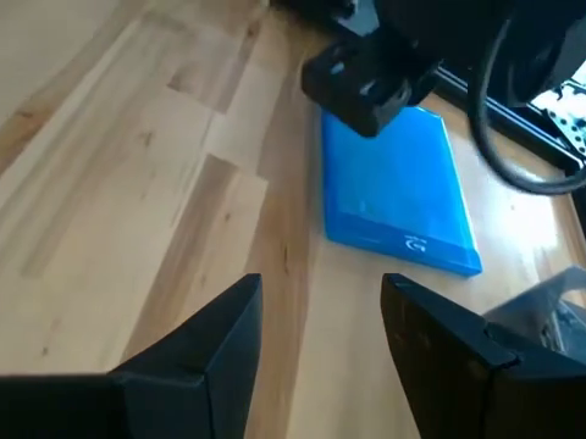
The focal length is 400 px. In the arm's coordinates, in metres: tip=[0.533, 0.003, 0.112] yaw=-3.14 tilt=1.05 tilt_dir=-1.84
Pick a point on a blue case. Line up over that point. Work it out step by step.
Blue case: pixel (394, 209)
Where the gripper would land: (211, 382)
Offset right in the image ≈ 0.117 m
Offset up in the image ≈ 0.131 m
Image right, in the arm's axes = (cos(yaw), sin(yaw)) = (cos(-3.14), sin(-3.14)) = (-1.000, -0.002)
Image up, in the arm's axes = (-sin(yaw), cos(yaw)) = (0.002, -1.000)
Move = offset right * image right + offset up * image up = 0.117 * (-1.000, -0.002) + 0.131 * (0.002, -1.000) = (-0.117, -0.131) m
New position = tip + move = (0.533, 0.003) + (-0.117, -0.131) = (0.416, -0.128) m
Length of the move = sqrt((-0.117)^2 + (-0.131)^2) = 0.176 m
Lined up to begin with (within 0.02 m)? 0.176 >= 0.02, so no
